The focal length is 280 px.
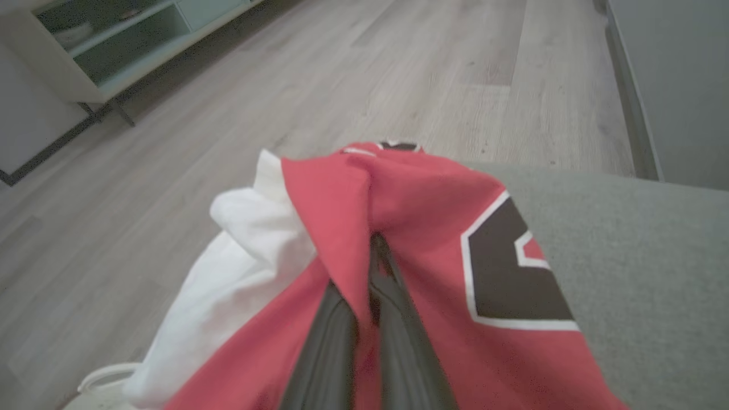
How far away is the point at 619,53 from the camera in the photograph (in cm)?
75.3

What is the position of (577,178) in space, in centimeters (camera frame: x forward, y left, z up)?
(18.2, -14.2, 2.6)

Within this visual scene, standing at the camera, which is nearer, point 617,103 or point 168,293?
point 168,293

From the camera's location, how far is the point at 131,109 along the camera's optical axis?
4.554ft

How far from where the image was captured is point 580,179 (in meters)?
0.180

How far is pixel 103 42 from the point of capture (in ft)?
3.963

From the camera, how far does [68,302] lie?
67.9cm

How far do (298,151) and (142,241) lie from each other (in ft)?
1.668

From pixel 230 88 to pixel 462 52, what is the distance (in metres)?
1.027

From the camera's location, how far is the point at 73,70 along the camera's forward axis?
3.287ft

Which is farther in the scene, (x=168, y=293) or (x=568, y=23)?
(x=568, y=23)

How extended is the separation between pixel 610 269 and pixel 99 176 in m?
1.467

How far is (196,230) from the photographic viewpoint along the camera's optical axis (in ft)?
2.439

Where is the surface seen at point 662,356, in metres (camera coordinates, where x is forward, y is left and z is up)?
(0.104, -0.119, -0.056)

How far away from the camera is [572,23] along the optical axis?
1.065 meters

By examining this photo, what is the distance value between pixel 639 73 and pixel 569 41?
1.670 ft

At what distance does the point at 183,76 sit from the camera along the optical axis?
4.975 ft

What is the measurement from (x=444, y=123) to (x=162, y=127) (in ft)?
3.842

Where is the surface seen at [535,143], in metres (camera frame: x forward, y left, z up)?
(0.705, -0.437, 0.191)

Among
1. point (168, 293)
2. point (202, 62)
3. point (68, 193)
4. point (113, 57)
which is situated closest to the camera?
point (168, 293)

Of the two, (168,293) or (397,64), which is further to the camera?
(397,64)

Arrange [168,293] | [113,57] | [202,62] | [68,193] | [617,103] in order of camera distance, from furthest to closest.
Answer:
[202,62]
[113,57]
[68,193]
[617,103]
[168,293]

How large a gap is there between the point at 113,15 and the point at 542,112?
5.973 feet
